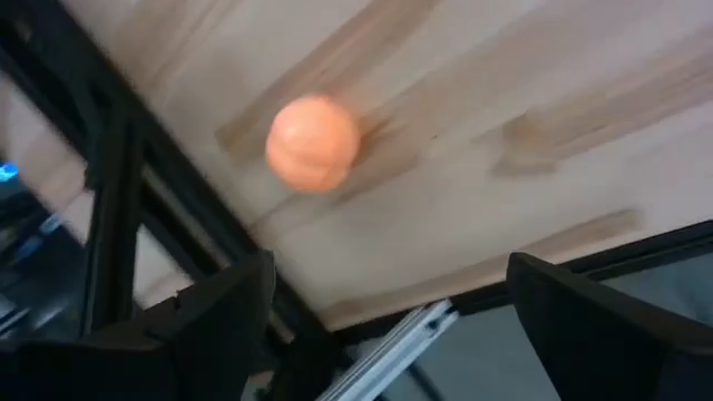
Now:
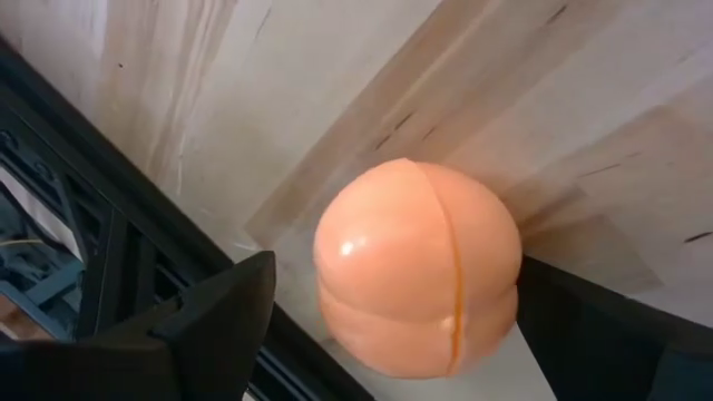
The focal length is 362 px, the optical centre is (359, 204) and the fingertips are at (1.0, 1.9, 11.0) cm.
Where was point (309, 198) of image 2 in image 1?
[263, 113]
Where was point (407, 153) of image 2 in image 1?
[321, 89]
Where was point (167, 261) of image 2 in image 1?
[154, 152]
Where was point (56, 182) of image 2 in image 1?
[68, 76]
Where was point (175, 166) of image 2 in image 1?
[167, 87]
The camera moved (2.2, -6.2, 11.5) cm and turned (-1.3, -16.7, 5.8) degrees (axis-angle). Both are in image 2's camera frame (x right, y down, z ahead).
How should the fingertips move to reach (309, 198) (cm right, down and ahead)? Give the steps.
In image 1: (263, 113)
Lens distortion: small
With the camera's turn undone = (263, 113) rotated by (1.3, 16.7, -5.8) degrees = (362, 112)
Parallax in y = 112 - 198 = -86 px
Pixels from centre = 112 - 204 = -92 px
Depth = (focal length · move down - pixels from centre · move ahead) / parallax = (362 · (-6.2) - (-92) · 11.5) / (-86) = (-2244.4 - (-1058)) / (-86) = -1186.4 / (-86) = 13.8 cm
Right of the camera = (x - centre x) · depth / focal length = (309 - 359) · 13.8 / 362 = -1.9 cm
Down from the camera = (y - centre y) · depth / focal length = (198 - 204) · 13.8 / 362 = -0.2 cm
Offset = (right, down, depth) - fingertips = (-1.9, -0.2, 13.8) - (1.0, 1.9, 11.0) = (-2.9, -2.1, 2.8) cm
Would the fingertips close on that exact spot? no
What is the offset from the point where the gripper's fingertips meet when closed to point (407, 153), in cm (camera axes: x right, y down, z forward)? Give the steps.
In image 1: (321, 89)
Lens distortion: small
With the camera's turn undone = (321, 89) rotated by (1.3, 16.7, -5.8) degrees = (415, 78)
Parallax in y = 78 - 153 = -75 px
Pixels from centre = 78 - 204 = -126 px
Depth = (focal length · move down - pixels from centre · move ahead) / parallax = (362 · (-6.2) - (-126) · 11.5) / (-75) = (-2244.4 - (-1449)) / (-75) = -795.4 / (-75) = 10.6 cm
Right of the camera = (x - centre x) · depth / focal length = (407 - 359) · 10.6 / 362 = 1.4 cm
Down from the camera = (y - centre y) · depth / focal length = (153 - 204) · 10.6 / 362 = -1.5 cm
Offset = (right, down, depth) - fingertips = (1.4, -1.5, 10.6) - (1.0, 1.9, 11.0) = (0.4, -3.4, -0.4) cm
Would the fingertips close on that exact spot? no
